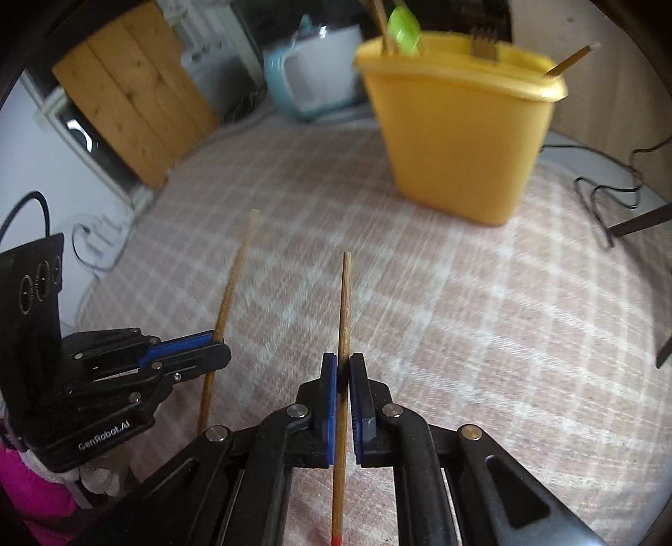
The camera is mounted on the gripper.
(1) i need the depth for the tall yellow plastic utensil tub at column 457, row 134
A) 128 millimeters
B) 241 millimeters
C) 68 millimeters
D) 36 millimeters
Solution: A
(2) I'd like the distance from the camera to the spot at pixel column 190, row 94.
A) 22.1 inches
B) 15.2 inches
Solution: B
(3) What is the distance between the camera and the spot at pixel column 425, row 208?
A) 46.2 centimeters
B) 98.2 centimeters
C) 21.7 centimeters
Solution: C
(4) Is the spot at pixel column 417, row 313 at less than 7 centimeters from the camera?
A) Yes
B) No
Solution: B
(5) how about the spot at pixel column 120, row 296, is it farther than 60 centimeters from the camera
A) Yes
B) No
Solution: B
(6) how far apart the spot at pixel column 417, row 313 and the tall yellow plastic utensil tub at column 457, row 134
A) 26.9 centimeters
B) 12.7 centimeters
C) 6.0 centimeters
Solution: B
